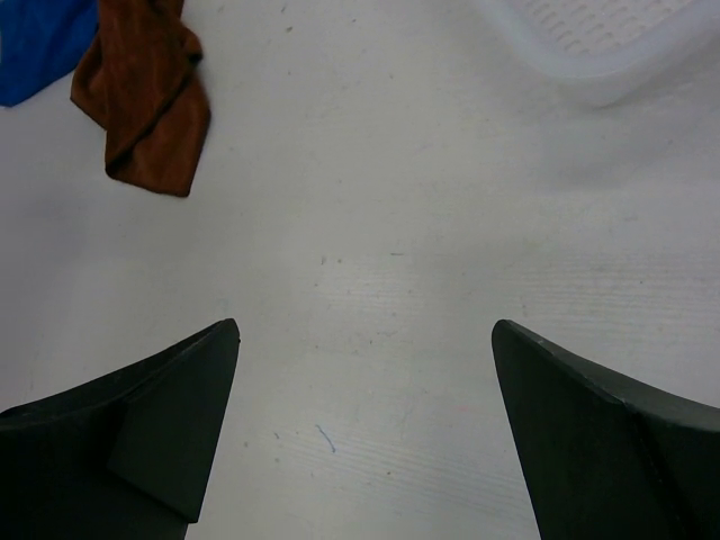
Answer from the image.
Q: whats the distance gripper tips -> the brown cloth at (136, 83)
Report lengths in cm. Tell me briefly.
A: Estimated at 44.6 cm.
